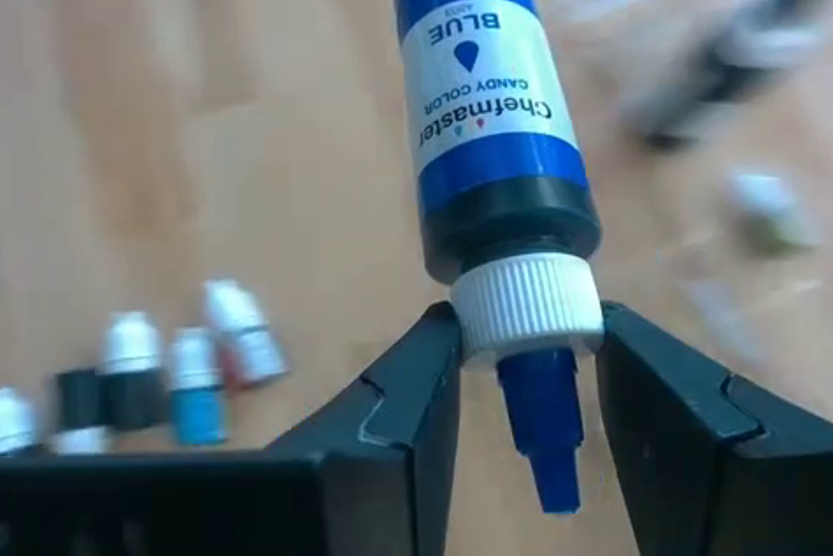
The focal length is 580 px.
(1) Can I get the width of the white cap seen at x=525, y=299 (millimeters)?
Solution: It's about 16 mm across.
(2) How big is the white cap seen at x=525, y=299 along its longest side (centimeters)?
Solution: My estimate is 2.4 cm.
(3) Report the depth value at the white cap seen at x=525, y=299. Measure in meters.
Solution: Somewhere near 0.095 m.
